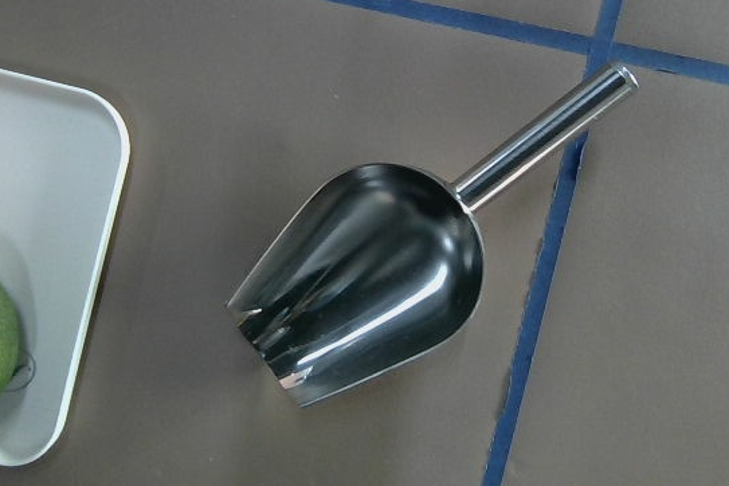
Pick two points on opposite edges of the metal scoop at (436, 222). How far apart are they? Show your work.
Actual span: about 23.9 cm
Edges: (260, 355), (632, 76)
Span in the image = sqrt((632 - 260)^2 + (355 - 76)^2) = 465 px
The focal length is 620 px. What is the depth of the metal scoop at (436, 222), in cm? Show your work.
Distance from the camera = focal length * actual span / span in the image = 620 * 23.9 / 465 = 31.9 cm
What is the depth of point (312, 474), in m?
0.35
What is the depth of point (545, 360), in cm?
33.5
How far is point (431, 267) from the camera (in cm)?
31.0
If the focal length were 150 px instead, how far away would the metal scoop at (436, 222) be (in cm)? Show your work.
Distance from the camera = focal length * actual span / span in the image = 150 * 23.9 / 465 = 7.7 cm
